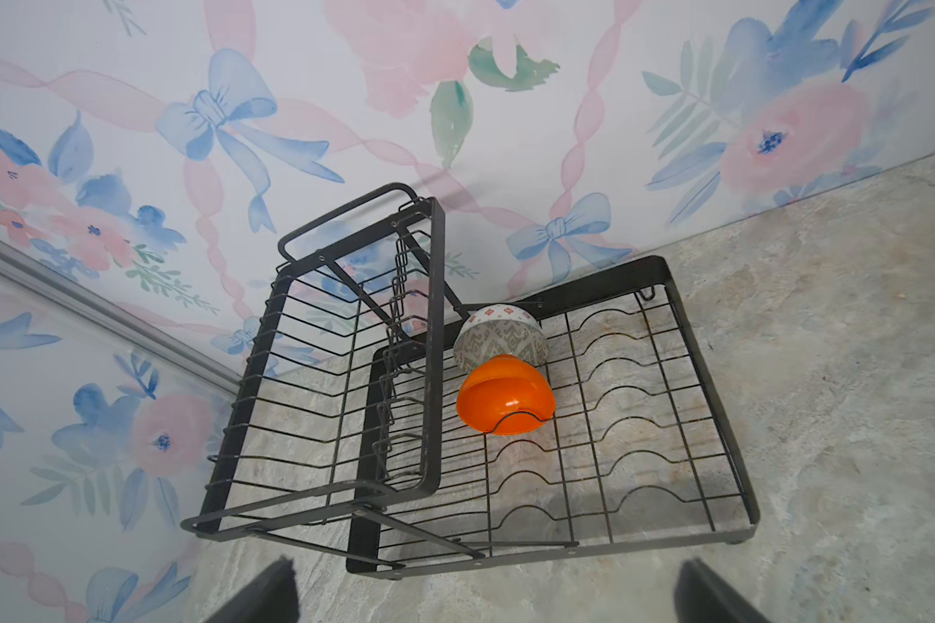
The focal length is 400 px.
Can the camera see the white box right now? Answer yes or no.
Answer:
no
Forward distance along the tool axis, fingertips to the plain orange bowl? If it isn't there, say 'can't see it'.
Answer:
34.7 cm
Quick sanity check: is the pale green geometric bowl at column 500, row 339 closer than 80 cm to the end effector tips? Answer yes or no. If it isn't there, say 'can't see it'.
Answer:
yes
